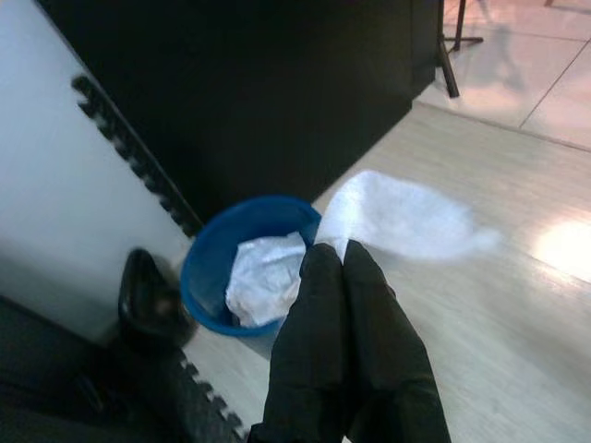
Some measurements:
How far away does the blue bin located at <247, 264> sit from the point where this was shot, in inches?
31.7in.
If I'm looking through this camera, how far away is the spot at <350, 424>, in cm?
6.7cm.
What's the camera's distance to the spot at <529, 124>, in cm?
108.2cm.
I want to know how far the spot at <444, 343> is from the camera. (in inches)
30.4in.
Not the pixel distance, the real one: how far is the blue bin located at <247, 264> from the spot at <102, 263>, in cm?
33.3cm.
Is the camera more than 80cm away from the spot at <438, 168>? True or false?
True.
